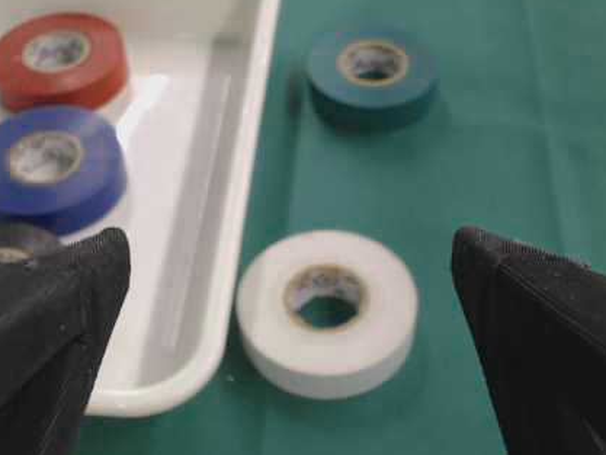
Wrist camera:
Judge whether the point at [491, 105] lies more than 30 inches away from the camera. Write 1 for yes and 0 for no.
0

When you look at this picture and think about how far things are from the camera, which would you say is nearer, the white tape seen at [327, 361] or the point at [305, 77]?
Should be the white tape seen at [327, 361].

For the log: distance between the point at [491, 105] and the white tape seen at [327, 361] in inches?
It's about 7.8 inches.

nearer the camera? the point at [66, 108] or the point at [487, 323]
That's the point at [487, 323].

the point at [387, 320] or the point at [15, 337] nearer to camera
The point at [15, 337] is closest.

